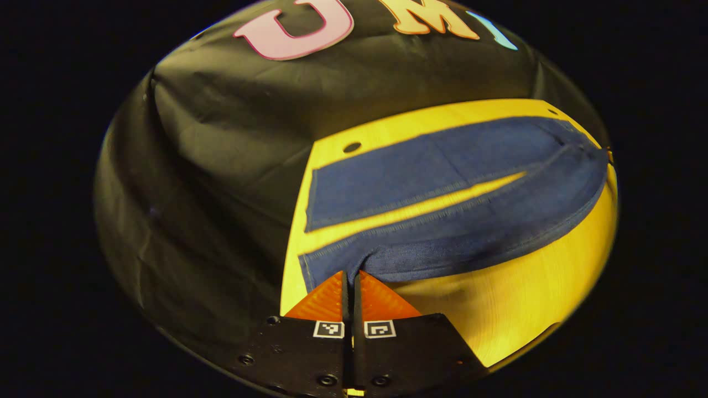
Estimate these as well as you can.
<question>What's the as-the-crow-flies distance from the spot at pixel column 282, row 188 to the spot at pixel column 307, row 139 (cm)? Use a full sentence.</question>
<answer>Measured point to point, the spot at pixel column 282, row 188 and the spot at pixel column 307, row 139 are 24.1 centimetres apart.</answer>
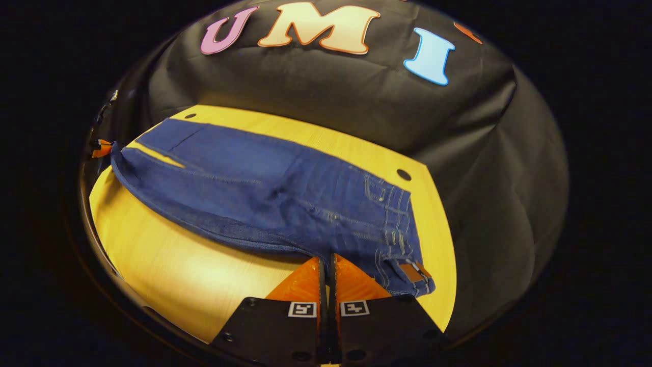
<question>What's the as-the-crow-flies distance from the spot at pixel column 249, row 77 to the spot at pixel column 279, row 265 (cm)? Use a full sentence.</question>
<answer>Measured point to point, the spot at pixel column 249, row 77 and the spot at pixel column 279, row 265 are 64.4 centimetres apart.</answer>
